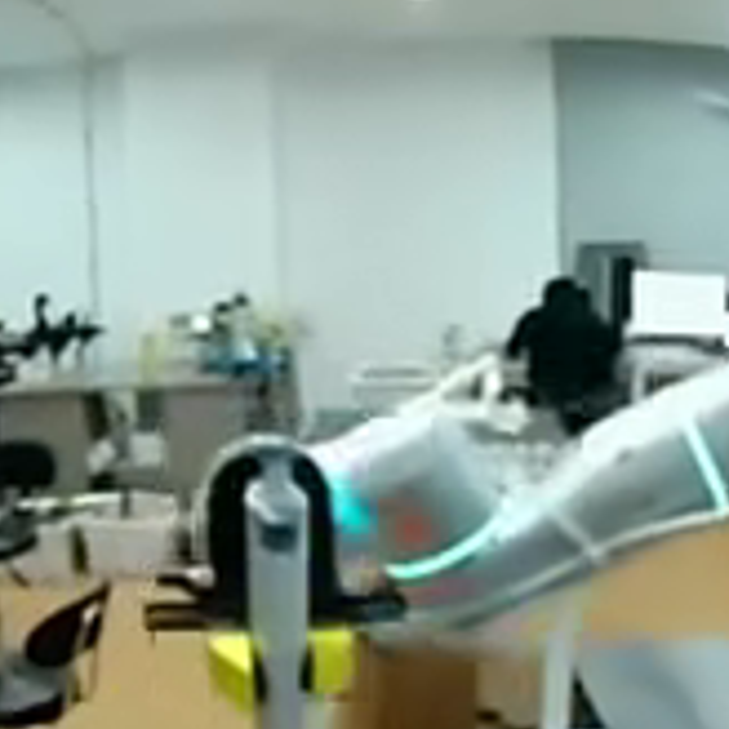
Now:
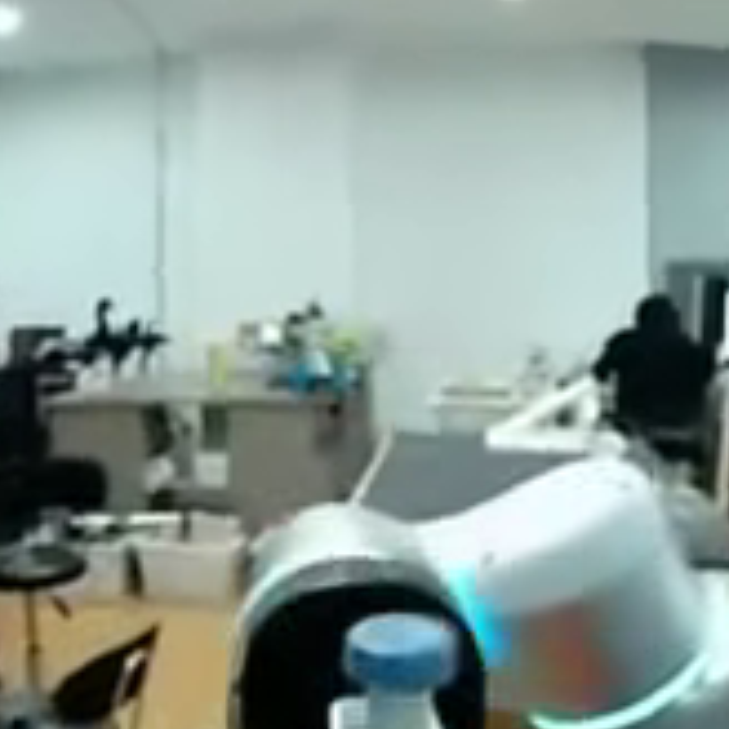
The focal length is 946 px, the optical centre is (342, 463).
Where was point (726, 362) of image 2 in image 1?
[634, 337]
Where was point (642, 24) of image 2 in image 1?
[549, 20]
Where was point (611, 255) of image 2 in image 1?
[524, 239]
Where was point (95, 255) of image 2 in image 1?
[30, 252]
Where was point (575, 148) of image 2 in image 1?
[489, 138]
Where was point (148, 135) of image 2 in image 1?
[77, 135]
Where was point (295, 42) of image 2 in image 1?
[218, 43]
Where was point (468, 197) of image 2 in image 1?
[385, 188]
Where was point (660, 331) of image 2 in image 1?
[568, 309]
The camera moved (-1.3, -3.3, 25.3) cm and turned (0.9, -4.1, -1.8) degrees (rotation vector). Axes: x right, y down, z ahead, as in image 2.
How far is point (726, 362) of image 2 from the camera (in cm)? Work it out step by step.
Same point in image 1: (634, 337)
Lens distortion: too large to triangulate
Depth: about 467.6 cm
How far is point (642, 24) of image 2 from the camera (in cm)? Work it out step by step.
Same point in image 1: (549, 20)
Lens distortion: too large to triangulate
Depth: about 422.8 cm
